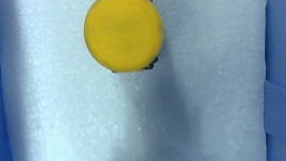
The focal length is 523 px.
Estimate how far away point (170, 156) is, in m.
0.34
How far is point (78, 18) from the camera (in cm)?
31.7
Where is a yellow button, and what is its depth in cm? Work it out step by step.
Pixel: (123, 31)
Opposite edges: (84, 31), (163, 31)
Span in pixels = 163 - 84 = 79 px
Real span: about 3.7 cm
Depth = focal length * real span / span in pixels = 523 * 3.7 / 79 = 24.5 cm
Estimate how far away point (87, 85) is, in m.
0.33
